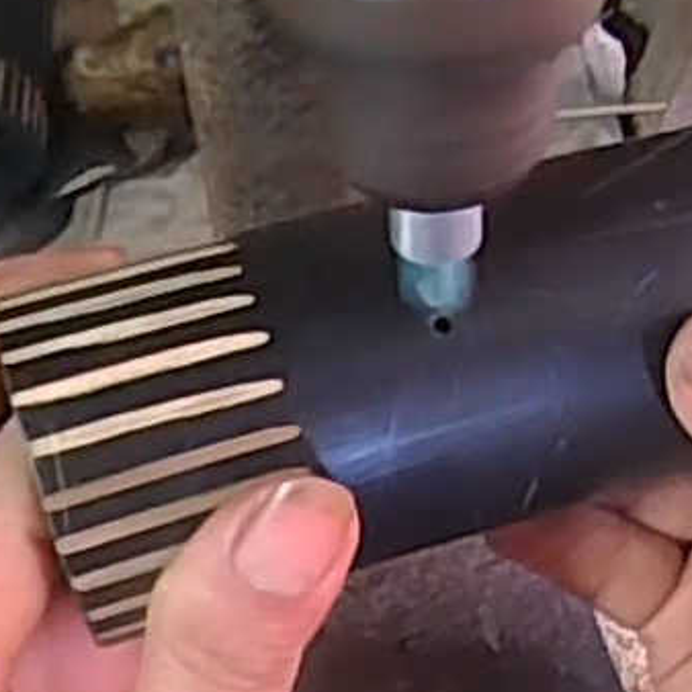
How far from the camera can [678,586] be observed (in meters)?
0.27

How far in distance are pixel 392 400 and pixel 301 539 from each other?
2.5 centimetres

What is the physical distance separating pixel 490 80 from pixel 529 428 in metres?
0.06

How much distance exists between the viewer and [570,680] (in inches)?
12.53

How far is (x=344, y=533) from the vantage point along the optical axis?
198mm

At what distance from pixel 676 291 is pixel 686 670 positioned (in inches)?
3.63

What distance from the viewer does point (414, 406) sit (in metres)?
0.20

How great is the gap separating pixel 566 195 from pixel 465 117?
0.131ft

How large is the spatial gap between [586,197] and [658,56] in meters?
0.46

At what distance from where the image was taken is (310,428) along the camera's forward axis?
0.669 feet

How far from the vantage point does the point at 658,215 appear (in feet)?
0.70

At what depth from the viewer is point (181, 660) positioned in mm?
198

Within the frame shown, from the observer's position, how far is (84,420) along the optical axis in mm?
200

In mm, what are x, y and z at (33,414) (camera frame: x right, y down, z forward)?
(-44, 10, 198)

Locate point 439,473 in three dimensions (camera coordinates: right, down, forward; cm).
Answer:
(1.4, 1.9, 20.9)

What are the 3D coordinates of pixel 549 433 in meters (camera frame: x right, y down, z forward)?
(0.031, 0.013, 0.212)

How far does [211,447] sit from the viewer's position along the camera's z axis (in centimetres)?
20.5
